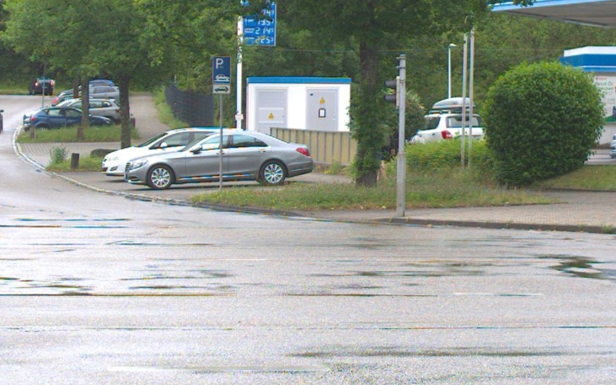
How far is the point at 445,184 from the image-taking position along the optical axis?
4443 centimetres

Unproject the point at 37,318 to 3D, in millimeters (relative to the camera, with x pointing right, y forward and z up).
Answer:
(-2297, 17608, -1060)

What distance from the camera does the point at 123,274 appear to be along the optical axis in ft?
76.4

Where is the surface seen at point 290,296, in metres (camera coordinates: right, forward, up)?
(-0.17, 20.23, -1.00)

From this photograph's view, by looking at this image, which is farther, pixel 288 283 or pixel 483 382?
pixel 288 283

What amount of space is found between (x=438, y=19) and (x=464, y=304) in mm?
26559

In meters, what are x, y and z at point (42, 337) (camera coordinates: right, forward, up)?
(-2.03, 15.86, -1.10)

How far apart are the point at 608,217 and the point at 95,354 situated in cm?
2452

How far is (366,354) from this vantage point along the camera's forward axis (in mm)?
14901

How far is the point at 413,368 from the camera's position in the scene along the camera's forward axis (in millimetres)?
13950

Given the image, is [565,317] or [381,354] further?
[565,317]

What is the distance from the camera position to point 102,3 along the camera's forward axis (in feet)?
221

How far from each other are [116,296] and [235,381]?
6950 mm

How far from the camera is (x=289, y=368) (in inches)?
554

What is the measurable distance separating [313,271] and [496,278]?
2.21m

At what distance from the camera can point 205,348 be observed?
15.2 meters

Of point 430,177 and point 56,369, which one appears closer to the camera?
point 56,369

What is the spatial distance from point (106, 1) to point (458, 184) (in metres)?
24.7

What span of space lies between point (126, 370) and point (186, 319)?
4.12 meters

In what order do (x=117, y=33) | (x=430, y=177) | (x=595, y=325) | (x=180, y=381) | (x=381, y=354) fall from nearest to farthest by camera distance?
(x=180, y=381) < (x=381, y=354) < (x=595, y=325) < (x=430, y=177) < (x=117, y=33)

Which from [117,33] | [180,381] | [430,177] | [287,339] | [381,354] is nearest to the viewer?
[180,381]

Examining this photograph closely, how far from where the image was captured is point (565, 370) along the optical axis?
1405 centimetres

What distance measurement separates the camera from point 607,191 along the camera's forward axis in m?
46.3
